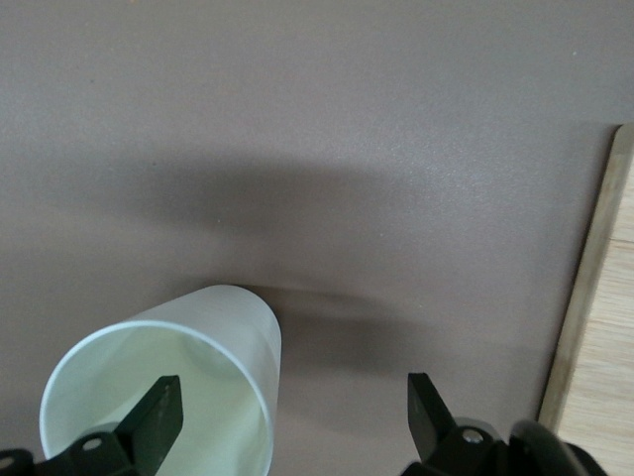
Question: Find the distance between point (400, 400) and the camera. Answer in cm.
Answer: 19.8cm.

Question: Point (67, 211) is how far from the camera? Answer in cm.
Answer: 19.5cm.

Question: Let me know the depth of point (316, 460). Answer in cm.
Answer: 20.6cm.

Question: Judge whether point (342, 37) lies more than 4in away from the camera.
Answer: Yes.

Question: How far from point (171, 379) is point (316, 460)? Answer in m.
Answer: 0.107m.

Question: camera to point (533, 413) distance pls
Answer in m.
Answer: 0.195m.

